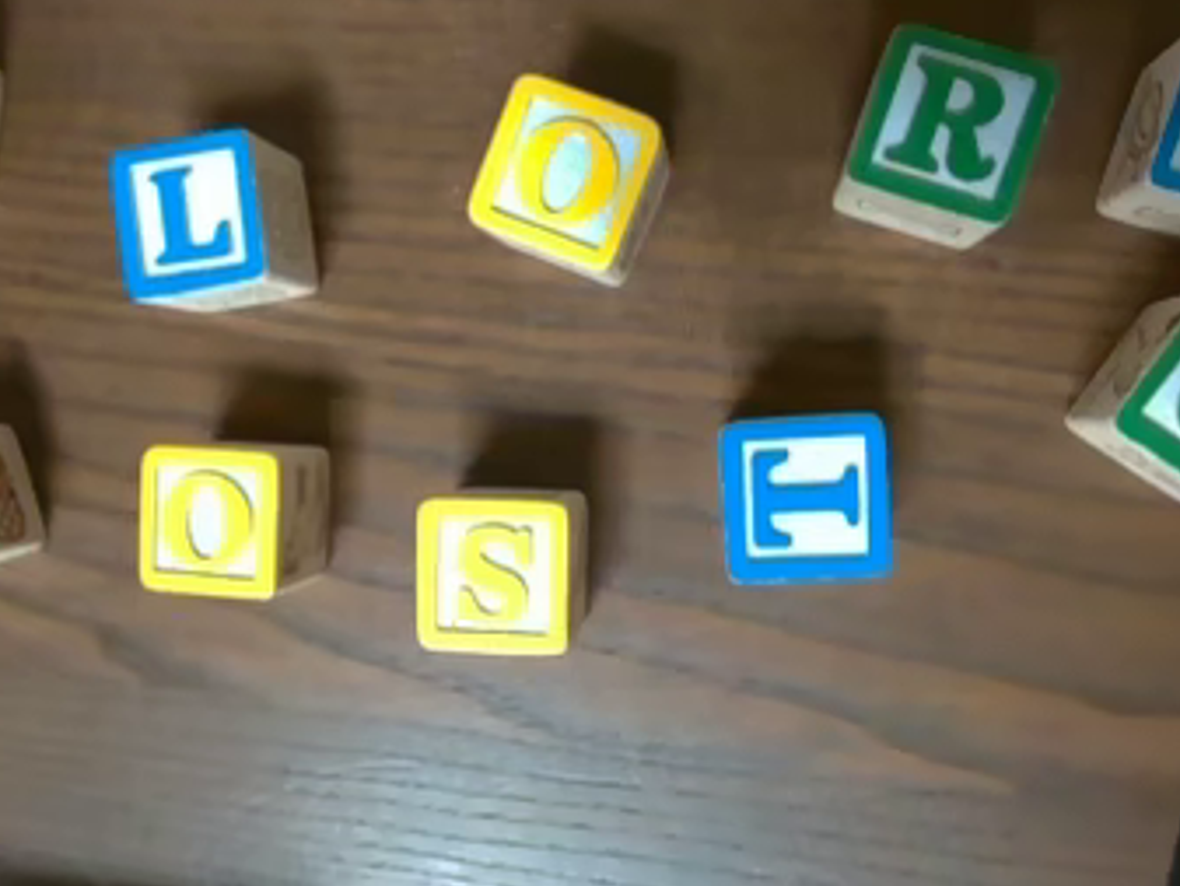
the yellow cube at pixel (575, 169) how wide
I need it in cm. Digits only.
3.2
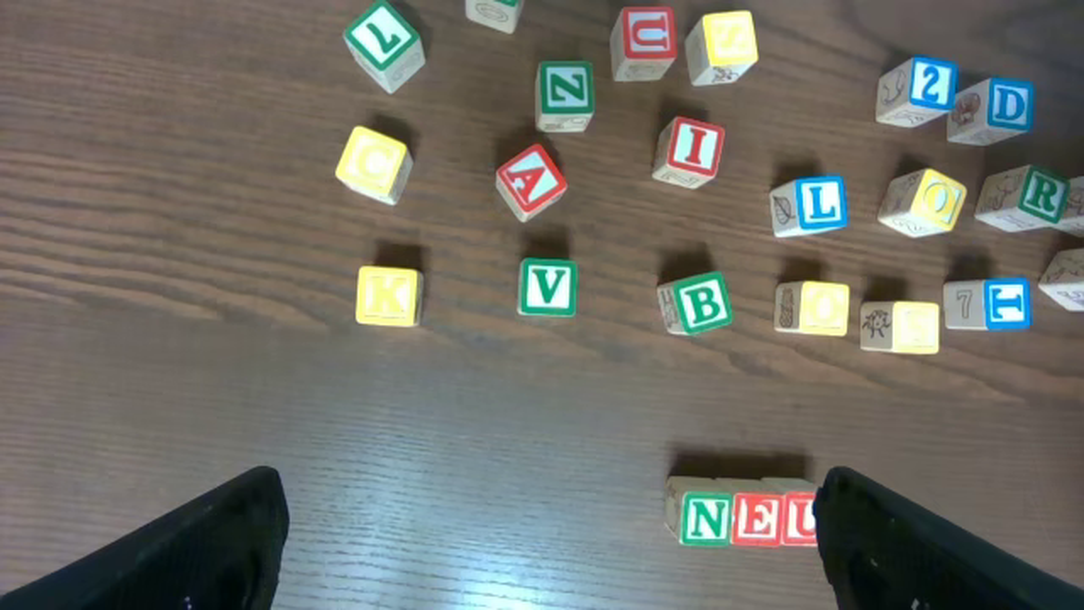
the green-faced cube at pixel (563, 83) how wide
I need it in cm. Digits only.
3.2
